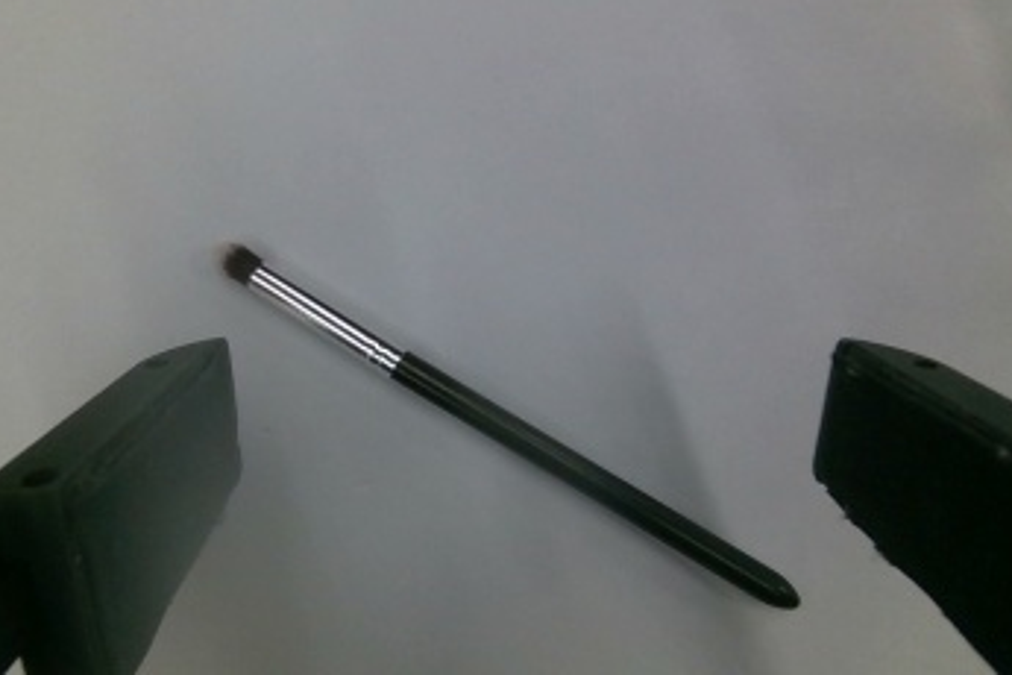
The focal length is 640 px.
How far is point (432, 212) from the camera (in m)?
0.156
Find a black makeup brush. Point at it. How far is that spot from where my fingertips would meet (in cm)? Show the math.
Where the fingertips would meet: pixel (518, 358), depth ≈ 11.2 cm
Black makeup brush: pixel (494, 418), depth ≈ 14.6 cm
Forward = object depth - fingertip depth = 14.6 - 11.2 = 3.4 cm
Right of the fingertips ≈ -0.3 cm
Down from the fingertips ≈ 1.6 cm
Distance = sqrt(forward^2 + right^2 + down^2) = sqrt(3.4^2 + (-0.3)^2 + 1.6^2) = 3.8 cm
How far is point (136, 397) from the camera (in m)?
0.074
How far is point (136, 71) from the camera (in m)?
0.163
